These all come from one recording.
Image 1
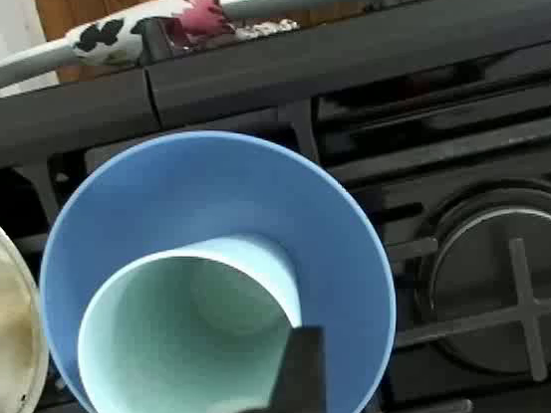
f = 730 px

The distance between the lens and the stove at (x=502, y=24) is 38.5 cm.
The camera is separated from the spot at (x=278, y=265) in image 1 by 34.3 cm.
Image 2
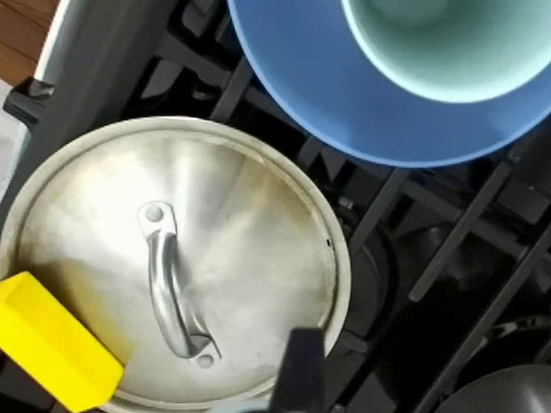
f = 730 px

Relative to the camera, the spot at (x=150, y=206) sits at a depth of 40.9 cm.
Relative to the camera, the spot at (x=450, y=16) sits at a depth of 36.1 cm.
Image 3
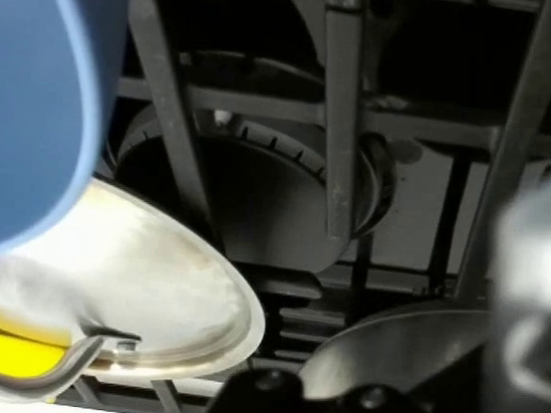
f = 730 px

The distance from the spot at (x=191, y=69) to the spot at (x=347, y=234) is 8.1 cm.
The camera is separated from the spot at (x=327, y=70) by 20.6 cm.
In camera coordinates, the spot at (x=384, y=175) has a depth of 25.8 cm.
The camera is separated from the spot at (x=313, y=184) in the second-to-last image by 41.1 cm.
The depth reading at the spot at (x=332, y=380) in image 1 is 37.8 cm.
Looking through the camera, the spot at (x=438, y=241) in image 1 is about 42.4 cm away.
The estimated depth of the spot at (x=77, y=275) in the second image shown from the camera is 43.3 cm.
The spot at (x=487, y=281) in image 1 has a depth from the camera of 41.7 cm.
